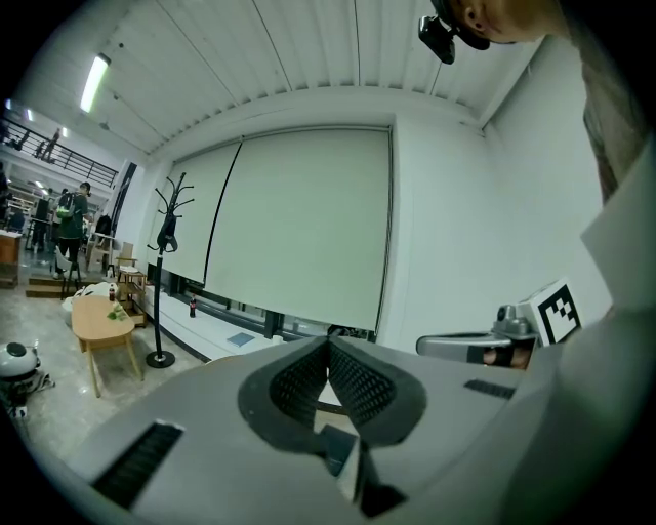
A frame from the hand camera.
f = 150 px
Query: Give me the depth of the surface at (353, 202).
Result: approximately 123.1cm
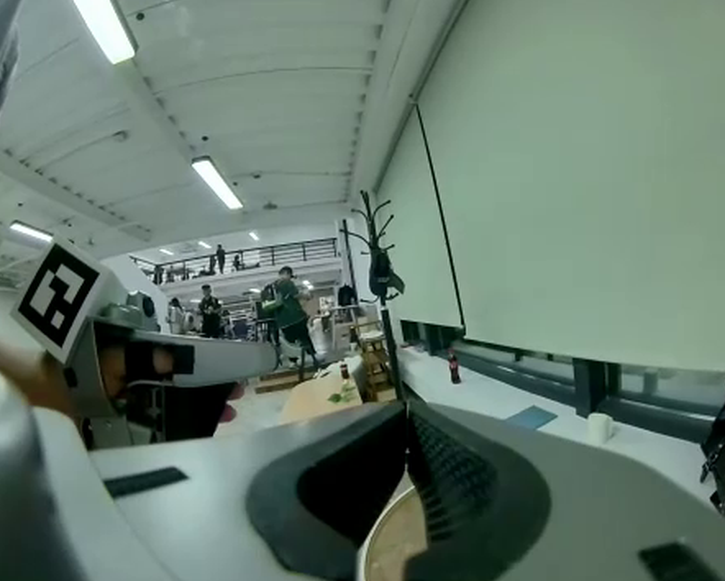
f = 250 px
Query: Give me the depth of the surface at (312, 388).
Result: approximately 190.3cm
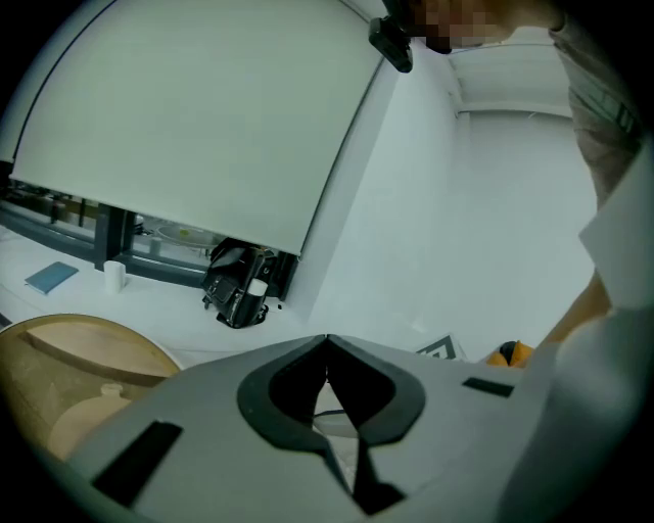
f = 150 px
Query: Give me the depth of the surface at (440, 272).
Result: approximately 112.0cm
